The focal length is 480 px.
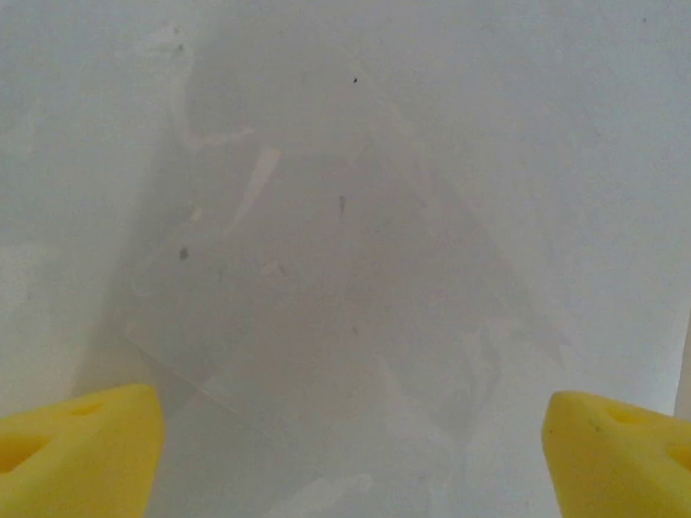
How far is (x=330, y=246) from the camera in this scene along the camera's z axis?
0.11 metres

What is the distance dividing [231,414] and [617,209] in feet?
0.44

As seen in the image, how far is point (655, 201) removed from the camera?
16.2cm

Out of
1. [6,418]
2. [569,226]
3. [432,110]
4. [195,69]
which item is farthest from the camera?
[569,226]

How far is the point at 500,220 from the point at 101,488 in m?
0.11

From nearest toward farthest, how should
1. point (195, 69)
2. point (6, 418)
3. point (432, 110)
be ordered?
point (6, 418) → point (195, 69) → point (432, 110)

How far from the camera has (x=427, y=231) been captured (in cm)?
12.2

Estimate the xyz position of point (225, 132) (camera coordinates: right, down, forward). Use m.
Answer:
(-0.025, -0.027, 0.101)

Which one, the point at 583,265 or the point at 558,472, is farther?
the point at 583,265

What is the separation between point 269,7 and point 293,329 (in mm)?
71

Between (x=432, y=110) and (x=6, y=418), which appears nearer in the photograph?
(x=6, y=418)

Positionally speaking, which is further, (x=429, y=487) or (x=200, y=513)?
(x=429, y=487)

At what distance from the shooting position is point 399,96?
0.389ft

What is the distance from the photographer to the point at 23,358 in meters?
0.09

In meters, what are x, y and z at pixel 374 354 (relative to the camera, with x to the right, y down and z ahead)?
(0.007, 0.023, 0.116)

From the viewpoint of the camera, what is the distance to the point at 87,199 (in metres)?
0.09

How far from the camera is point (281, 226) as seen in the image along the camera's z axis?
10.6 centimetres

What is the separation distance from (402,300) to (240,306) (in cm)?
4.1

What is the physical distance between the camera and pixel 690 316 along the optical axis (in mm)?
172

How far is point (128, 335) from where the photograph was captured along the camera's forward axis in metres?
0.09

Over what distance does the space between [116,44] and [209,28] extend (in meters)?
0.02

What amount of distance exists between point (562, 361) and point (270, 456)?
9.3cm

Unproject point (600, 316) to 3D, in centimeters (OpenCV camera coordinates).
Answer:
(8.2, 1.9, 15.1)
